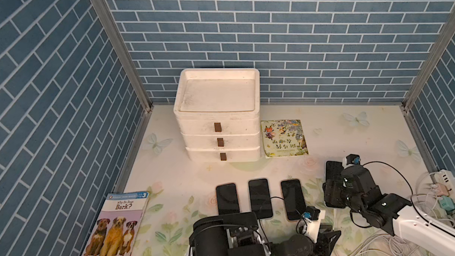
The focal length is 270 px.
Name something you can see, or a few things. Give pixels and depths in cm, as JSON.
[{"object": "white power strip", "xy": [446, 177], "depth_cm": 97.9}, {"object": "white three-drawer storage box", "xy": [217, 111], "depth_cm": 86.4}, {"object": "colourful children's picture book", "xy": [283, 138], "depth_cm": 111.2}]
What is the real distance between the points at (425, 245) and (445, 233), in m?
0.05
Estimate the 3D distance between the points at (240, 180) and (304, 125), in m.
0.37
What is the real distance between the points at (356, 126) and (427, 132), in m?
0.29
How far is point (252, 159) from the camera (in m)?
1.03
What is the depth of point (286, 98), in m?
1.25
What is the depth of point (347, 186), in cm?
67.9
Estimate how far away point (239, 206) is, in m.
0.92
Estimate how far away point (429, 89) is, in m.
1.13
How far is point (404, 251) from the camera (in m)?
0.83
